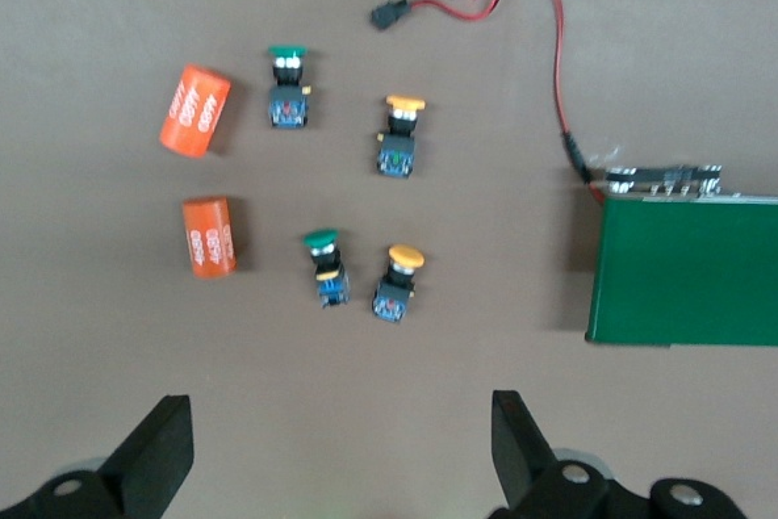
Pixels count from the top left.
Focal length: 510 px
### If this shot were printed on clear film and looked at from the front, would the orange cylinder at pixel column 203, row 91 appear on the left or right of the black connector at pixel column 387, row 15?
Left.

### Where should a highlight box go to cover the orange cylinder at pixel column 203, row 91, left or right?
Left.

